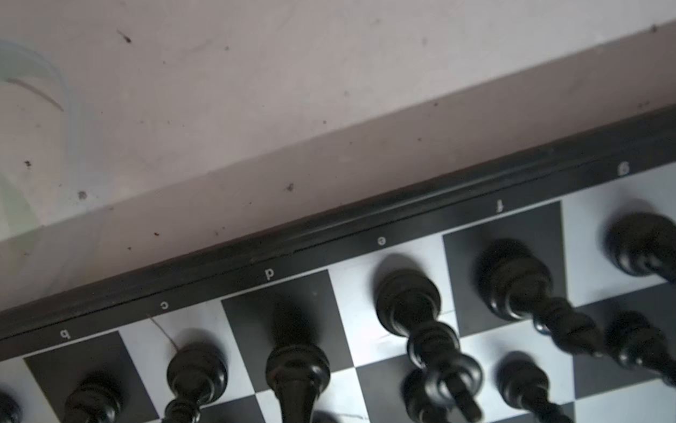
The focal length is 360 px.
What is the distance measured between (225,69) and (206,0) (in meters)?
0.018

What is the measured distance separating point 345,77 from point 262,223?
0.174ft

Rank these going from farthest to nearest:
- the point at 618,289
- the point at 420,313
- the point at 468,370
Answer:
1. the point at 618,289
2. the point at 420,313
3. the point at 468,370

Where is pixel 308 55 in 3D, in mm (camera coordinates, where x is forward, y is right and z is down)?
(118, -10, -45)

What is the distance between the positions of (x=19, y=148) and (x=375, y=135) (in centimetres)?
12.0

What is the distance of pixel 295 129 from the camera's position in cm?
12.2

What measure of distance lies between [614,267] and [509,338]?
3.7cm

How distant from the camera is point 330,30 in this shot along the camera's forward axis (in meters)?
0.117

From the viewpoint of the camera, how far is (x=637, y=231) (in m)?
0.115

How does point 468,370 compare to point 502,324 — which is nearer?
point 468,370

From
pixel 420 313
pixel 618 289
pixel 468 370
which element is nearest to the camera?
pixel 468 370

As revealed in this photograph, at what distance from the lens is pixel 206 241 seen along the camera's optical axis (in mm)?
127

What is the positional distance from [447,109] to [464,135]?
0.033ft

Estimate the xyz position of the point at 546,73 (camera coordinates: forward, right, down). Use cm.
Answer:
(12.8, 6.5, -4.0)

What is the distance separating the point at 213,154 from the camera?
121mm

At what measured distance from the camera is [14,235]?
0.118 metres

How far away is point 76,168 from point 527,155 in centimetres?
14.3

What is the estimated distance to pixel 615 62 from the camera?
13.0cm

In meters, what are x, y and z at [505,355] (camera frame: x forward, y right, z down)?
(0.127, 0.056, 0.046)

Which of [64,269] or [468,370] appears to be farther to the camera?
[64,269]

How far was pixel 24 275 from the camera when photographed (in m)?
0.121

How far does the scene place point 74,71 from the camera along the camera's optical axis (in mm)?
110
